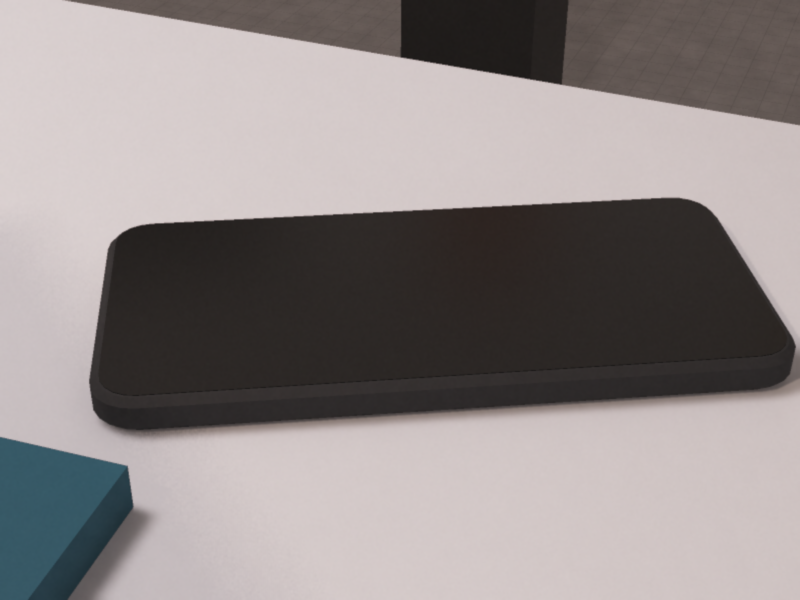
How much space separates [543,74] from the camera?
190.5 centimetres

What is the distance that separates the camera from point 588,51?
234.5 cm

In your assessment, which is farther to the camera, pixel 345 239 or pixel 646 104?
pixel 646 104

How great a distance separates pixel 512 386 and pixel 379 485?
0.04 metres

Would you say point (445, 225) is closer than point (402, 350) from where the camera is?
No

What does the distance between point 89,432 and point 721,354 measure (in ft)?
0.41

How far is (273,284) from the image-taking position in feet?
0.93

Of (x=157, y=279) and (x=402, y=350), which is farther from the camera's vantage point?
(x=157, y=279)

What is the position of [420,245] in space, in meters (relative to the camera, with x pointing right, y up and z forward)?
(0.005, 0.012, 0.296)

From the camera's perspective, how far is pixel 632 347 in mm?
263

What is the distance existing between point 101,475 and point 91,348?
5.4 centimetres

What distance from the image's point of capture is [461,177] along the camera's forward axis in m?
0.34

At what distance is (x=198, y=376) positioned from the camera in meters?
0.25

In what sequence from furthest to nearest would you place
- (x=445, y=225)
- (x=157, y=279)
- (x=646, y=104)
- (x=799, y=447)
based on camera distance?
1. (x=646, y=104)
2. (x=445, y=225)
3. (x=157, y=279)
4. (x=799, y=447)

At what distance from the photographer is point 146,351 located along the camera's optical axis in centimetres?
26.1

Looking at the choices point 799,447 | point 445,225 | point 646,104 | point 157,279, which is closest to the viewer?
point 799,447

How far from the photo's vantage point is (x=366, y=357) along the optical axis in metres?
0.26

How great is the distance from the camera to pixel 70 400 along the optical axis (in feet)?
0.86

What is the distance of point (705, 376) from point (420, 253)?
0.07m

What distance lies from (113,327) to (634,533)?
11.3cm

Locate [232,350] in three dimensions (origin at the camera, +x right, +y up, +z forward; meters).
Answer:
(-0.034, -0.010, 0.261)

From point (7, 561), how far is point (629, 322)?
13.2 centimetres

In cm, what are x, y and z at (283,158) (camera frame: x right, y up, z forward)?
(-3.1, 3.8, 34.9)
